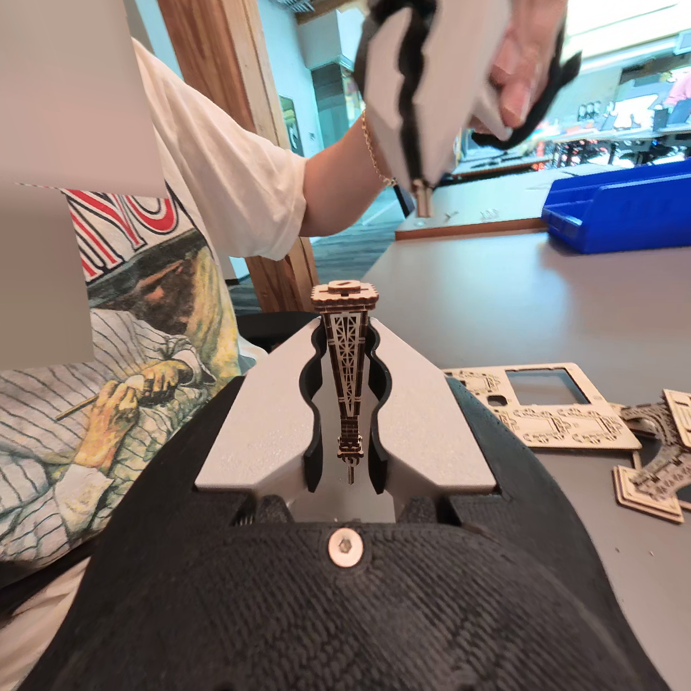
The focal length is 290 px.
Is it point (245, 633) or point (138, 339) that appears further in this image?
point (138, 339)

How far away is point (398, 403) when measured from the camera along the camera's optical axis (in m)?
0.084

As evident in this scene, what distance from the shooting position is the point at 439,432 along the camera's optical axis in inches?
2.95

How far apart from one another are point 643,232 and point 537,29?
50.6 cm

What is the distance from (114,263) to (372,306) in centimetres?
25.2

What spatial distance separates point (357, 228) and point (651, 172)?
4.736 metres

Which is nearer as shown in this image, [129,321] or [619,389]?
[619,389]

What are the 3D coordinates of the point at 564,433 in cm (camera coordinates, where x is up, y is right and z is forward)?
(-6.0, 15.0, 19.9)

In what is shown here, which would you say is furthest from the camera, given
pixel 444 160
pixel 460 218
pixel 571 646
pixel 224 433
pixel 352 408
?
pixel 460 218

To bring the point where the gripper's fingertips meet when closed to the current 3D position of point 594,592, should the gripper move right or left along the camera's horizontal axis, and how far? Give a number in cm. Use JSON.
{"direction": "right", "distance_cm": 4.1}

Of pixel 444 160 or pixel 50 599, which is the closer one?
pixel 444 160

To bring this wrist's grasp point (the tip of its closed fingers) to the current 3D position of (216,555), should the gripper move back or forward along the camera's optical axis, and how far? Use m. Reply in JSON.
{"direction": "back", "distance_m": 0.104}

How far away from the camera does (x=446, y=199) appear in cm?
121.6

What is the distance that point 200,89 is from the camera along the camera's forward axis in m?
0.733

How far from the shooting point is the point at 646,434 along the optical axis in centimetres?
19.2

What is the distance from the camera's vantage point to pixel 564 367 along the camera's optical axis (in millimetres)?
253

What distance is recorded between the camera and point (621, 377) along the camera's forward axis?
9.63 inches

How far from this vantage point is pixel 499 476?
0.213 ft

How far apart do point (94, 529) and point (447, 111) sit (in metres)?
0.333

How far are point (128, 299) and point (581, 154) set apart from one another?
6496 millimetres

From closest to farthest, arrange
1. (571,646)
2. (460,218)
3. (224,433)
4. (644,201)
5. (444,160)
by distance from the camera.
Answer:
(571,646) → (224,433) → (444,160) → (644,201) → (460,218)

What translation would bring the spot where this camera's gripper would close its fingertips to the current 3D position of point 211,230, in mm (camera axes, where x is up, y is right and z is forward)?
(133, -172, 219)

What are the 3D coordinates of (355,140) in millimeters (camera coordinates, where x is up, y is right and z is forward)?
(211, 11, 298)

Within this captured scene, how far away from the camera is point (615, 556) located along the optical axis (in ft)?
0.472

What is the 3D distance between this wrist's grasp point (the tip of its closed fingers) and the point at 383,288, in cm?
37.1

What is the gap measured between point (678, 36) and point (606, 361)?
23.674 feet

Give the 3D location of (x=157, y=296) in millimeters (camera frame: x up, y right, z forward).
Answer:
(47, -182, 280)
